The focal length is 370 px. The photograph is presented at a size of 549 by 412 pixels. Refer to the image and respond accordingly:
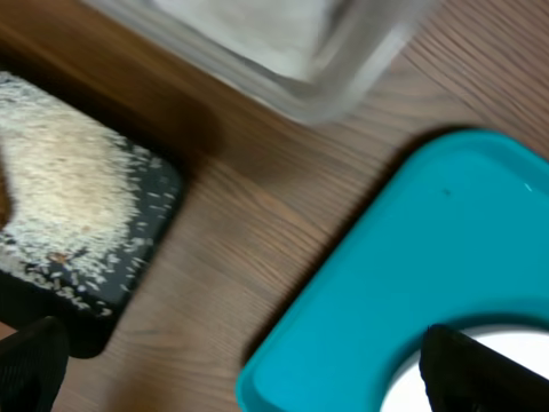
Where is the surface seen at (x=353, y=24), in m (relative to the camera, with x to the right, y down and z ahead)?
(0.040, -0.092, 0.192)

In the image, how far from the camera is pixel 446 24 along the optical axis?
233mm

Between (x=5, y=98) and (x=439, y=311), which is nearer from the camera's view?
(x=5, y=98)

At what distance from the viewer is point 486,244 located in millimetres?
281

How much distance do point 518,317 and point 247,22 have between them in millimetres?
296

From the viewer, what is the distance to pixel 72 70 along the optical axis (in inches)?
9.60

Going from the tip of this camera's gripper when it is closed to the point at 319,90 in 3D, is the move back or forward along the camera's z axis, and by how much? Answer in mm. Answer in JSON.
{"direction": "forward", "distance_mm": 71}

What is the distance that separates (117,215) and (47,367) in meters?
0.209

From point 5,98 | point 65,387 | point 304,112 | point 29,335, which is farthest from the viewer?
point 65,387

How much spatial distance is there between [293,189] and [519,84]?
0.157m

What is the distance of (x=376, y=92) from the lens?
247mm

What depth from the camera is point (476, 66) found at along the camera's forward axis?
241 millimetres

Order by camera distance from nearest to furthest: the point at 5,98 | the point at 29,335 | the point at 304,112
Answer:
the point at 29,335
the point at 304,112
the point at 5,98

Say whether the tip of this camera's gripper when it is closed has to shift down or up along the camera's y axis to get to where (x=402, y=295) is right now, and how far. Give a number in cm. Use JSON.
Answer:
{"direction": "down", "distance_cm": 3.6}

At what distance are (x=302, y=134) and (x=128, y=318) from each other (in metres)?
0.217

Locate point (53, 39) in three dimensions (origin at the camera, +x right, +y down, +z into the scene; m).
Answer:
(-0.148, -0.112, 0.237)

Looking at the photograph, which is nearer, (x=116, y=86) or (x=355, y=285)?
(x=116, y=86)

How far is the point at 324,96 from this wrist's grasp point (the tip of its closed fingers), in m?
0.104

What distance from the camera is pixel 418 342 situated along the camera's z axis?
31.4 cm

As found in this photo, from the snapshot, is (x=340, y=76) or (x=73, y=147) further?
(x=73, y=147)

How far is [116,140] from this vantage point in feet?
0.839

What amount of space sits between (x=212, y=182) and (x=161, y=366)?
0.187 m

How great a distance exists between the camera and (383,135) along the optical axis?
0.257 meters

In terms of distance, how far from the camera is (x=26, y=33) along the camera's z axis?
0.235 metres

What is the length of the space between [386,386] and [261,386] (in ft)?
0.360

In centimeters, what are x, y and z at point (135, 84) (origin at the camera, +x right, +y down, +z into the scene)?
(-9.5, -8.3, 24.7)

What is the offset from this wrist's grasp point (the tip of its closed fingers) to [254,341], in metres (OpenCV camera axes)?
(-0.009, 0.084, 0.227)
